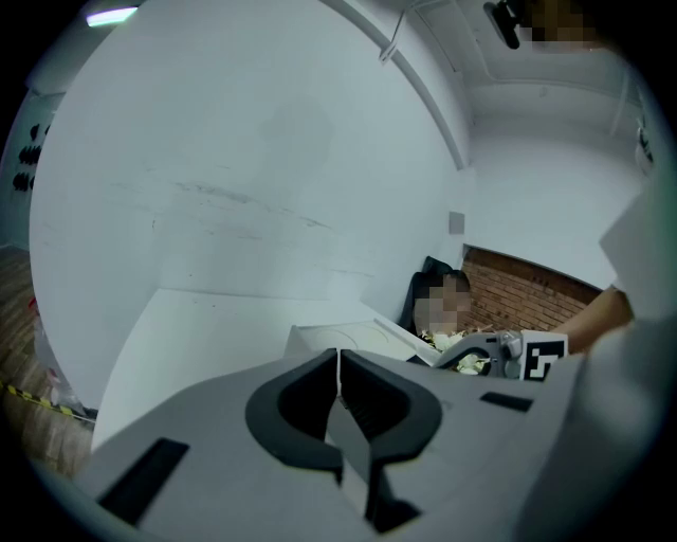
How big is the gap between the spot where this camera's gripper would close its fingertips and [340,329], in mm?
231

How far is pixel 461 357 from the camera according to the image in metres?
0.199

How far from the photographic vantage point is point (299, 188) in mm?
487

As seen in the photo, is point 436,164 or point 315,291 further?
point 436,164

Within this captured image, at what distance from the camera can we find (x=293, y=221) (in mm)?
510

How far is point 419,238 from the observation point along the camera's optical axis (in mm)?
1053

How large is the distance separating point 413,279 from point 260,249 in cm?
105.9

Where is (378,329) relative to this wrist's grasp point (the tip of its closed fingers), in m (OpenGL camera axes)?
(0.090, -0.096, -0.272)

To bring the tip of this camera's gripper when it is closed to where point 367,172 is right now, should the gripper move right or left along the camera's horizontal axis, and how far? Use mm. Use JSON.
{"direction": "right", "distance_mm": 116}

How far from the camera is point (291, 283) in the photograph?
56.8cm

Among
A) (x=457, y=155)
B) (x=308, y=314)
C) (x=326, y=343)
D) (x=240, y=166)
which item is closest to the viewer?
(x=326, y=343)

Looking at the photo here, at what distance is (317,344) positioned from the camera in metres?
0.253

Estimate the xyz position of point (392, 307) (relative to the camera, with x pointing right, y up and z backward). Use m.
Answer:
(0.385, -0.266, -1.092)

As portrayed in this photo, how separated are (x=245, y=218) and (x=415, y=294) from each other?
1157 mm

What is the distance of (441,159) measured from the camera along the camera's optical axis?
999 mm

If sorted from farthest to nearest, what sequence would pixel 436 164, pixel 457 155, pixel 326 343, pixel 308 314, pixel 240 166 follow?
pixel 457 155, pixel 436 164, pixel 308 314, pixel 240 166, pixel 326 343

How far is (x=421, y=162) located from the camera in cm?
84.3

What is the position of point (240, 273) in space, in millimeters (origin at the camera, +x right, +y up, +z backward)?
(-305, -11, -451)

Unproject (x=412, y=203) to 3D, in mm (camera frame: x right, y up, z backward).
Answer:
(446, 407, -887)

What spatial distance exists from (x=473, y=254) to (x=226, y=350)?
200.7cm

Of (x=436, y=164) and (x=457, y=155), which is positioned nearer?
(x=436, y=164)

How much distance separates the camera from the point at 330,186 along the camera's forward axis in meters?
0.549

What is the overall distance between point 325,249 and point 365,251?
22.7cm

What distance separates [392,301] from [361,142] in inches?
37.26

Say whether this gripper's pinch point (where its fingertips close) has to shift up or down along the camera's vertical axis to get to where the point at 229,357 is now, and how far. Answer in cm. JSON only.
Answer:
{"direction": "down", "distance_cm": 10.7}

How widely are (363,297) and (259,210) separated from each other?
0.645 metres

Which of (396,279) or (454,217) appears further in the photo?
(454,217)
